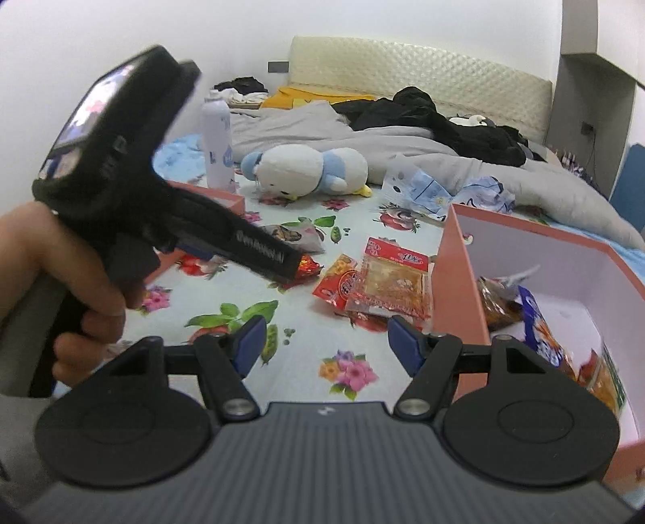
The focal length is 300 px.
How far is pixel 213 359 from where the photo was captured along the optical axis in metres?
0.076

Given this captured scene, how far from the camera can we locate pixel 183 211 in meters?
0.135

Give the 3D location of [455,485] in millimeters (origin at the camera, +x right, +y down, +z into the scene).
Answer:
(21, 38, 34)

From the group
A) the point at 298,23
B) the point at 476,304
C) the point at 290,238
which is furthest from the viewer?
the point at 298,23

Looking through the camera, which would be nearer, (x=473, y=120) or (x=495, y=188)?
(x=495, y=188)

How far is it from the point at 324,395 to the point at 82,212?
0.809ft

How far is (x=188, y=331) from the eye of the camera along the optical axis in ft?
1.005

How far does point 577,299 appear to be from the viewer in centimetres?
38.0

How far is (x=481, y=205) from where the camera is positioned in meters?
0.551

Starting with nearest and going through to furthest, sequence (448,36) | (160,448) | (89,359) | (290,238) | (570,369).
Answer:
1. (160,448)
2. (89,359)
3. (570,369)
4. (290,238)
5. (448,36)

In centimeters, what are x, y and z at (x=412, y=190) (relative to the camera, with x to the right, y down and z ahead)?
(18.9, -13.2, 63.5)

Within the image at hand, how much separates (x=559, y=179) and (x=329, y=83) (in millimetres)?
1594

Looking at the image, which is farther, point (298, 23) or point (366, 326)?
point (298, 23)

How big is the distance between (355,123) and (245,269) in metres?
0.800

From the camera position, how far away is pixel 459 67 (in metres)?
1.535

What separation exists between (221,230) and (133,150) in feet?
0.200

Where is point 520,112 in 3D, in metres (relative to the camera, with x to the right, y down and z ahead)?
(1.283, -0.910, 1.523)

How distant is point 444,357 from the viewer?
0.077m

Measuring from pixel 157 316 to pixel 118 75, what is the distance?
291 millimetres

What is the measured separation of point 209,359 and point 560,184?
0.977 metres

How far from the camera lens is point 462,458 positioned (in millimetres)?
39

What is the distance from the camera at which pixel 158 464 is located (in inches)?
1.39

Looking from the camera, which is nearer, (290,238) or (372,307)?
(372,307)
